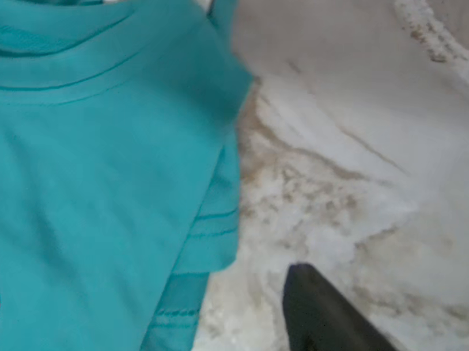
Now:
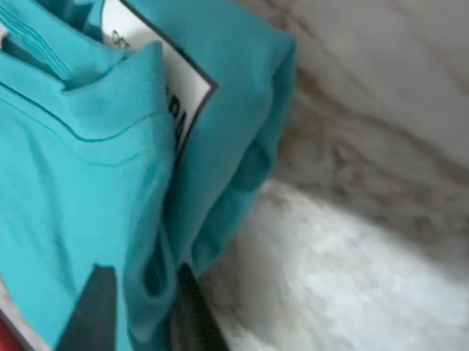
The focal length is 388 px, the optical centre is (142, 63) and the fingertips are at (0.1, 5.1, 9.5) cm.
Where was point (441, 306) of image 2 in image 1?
[341, 252]
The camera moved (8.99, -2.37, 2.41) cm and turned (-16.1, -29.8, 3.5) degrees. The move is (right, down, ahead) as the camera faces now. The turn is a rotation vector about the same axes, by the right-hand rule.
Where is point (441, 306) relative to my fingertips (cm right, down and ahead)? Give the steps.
Match in image 1: (341, 252)
Lens distortion: small
With the camera's turn undone = (341, 252) rotated by (16.1, 29.8, -3.5) degrees = (693, 171)
Disparity in x = 693 - 441 = 252 px
Pixels from centre = 693 - 142 = 551 px
Depth = (focal length * move right - pixels from centre * move ahead) / disparity = (388 * 8.99 - 551 * 2.41) / 252 = (3488.12 - 1327.91) / 252 = 2160.21 / 252 = 8.6 cm
Right of the camera: about 6.6 cm
Down from the camera: about 5.0 cm
From the fingertips = (right, down, depth) - fingertips = (6.6, 5.0, 8.6) - (0.1, 5.1, 9.5) = (6.5, -0.1, -0.9) cm
Would the fingertips close on that exact spot? no
